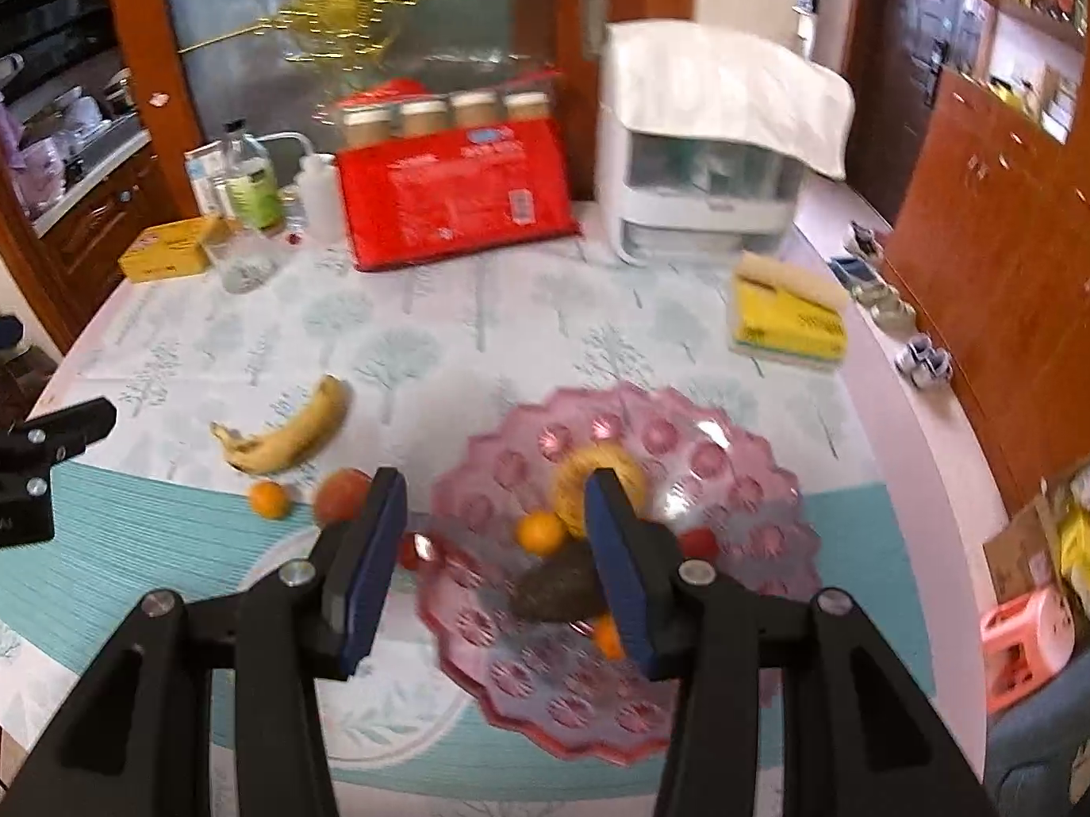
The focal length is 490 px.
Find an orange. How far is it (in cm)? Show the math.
Location: (539, 532)
Edge pixels: (521, 546), (561, 519)
Apparent size = sqrt((561 - 521)**2 + (546 - 519)**2) = 48 px
True size ~ 3.3 cm
Distance = focal length * true size / apparent size = 490 * 3.3 / 48 = 33.7 cm
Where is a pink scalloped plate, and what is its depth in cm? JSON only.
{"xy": [543, 682], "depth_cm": 25.3}
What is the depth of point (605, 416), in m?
0.377
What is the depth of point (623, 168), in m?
0.499
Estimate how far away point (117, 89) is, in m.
1.354
